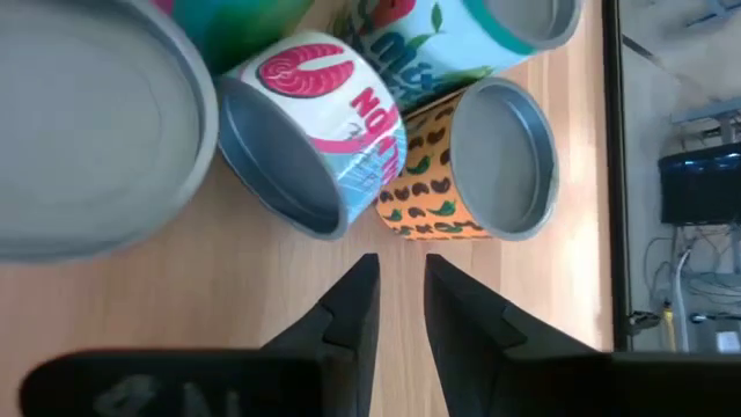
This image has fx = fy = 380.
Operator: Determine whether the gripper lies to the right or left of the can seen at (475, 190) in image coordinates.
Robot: left
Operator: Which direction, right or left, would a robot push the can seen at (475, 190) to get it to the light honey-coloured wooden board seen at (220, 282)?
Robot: left
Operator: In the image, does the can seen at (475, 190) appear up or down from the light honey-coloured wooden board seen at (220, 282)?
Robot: up
